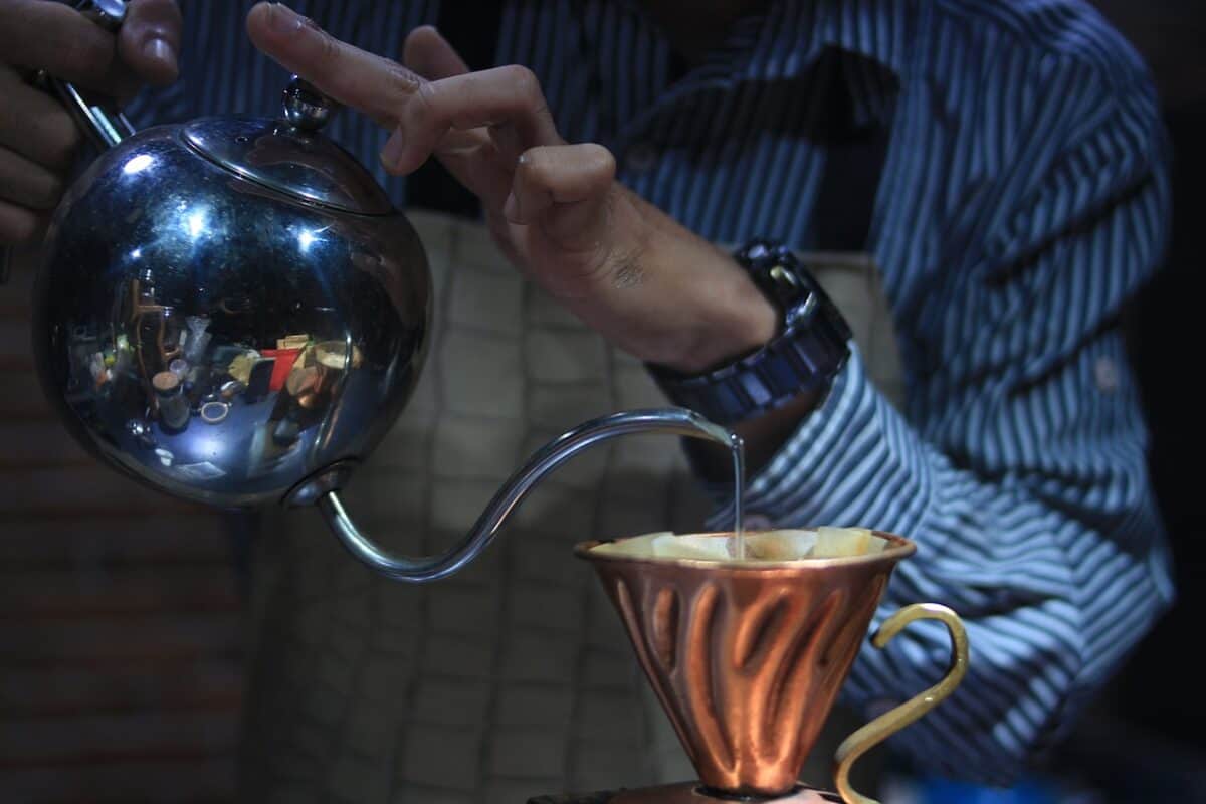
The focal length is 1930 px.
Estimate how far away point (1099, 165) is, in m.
0.96
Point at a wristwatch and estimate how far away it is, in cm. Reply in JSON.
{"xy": [779, 356], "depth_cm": 80.1}
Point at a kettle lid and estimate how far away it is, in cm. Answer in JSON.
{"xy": [291, 153], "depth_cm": 66.0}
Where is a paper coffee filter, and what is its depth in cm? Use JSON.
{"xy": [753, 544], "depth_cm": 65.7}
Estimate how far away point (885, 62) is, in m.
0.97
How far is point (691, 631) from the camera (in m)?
0.63
